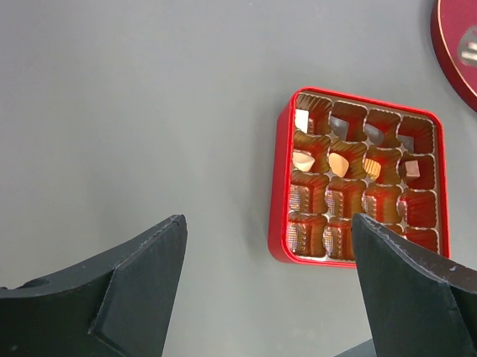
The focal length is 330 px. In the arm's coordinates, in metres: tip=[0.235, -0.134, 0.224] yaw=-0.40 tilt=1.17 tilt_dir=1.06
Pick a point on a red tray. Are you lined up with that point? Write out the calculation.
Red tray: at (315, 202)
Spot straight below the gripper: (221, 253)
Offset right in the image ≈ 0.098 m
Offset up in the image ≈ 0.054 m
Image right, in the arm's axes = (cos(yaw), sin(yaw)) = (cos(-0.40), sin(-0.40)) = (0.921, -0.389)
Image up, in the arm's axes = (-sin(yaw), cos(yaw)) = (0.389, 0.921)
Move = offset right × image right + offset up × image up = 0.098 × (0.921, -0.389) + 0.054 × (0.389, 0.921) = (0.111, 0.012) m
Target = tip + move = (0.235, -0.134) + (0.111, 0.012) = (0.346, -0.122) m
Distance to move = √(0.111² + 0.012²) = 0.112 m
Lined up (within 0.02 m)? 0.112 ≥ 0.02, so no
